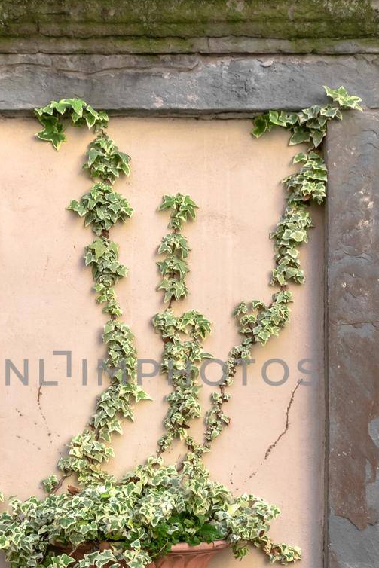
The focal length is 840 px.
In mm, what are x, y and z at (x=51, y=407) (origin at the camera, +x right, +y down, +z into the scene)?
(-485, 433, 2905)

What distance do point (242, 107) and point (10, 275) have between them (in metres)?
1.00

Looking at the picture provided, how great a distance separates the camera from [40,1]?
2919 millimetres

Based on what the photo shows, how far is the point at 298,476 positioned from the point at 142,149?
4.19 feet

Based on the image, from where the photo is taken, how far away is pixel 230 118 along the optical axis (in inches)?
120

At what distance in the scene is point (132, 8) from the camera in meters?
2.95

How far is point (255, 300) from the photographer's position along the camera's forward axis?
9.76 feet

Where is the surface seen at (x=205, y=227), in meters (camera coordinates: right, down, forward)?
(0.05, -0.20, 3.02)

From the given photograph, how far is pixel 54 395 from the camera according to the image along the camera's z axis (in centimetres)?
291

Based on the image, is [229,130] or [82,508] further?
[229,130]

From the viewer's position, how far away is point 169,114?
3017 millimetres

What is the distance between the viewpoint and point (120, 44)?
9.79ft

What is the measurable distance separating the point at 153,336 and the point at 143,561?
809 millimetres

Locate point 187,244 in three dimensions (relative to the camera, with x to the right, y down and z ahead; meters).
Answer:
(-0.01, -0.14, 2.99)

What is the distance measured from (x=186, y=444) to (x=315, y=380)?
0.51m

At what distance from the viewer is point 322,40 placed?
302 centimetres

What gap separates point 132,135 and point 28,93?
0.39m

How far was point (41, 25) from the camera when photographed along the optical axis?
2.94 m

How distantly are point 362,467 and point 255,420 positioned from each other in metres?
0.40

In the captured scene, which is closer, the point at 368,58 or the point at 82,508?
the point at 82,508
